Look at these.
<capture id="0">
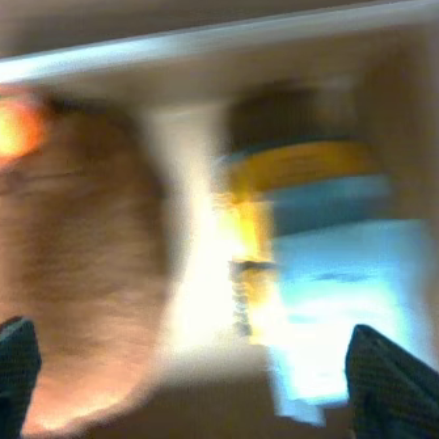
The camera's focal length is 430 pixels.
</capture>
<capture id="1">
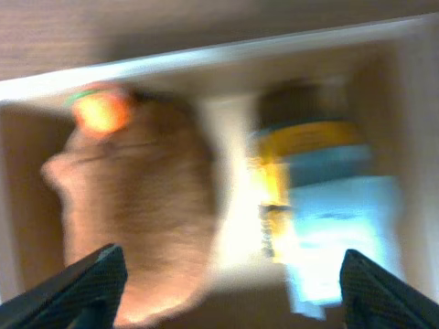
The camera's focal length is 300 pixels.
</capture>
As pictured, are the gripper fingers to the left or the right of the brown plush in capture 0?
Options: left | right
right
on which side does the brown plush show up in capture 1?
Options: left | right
left
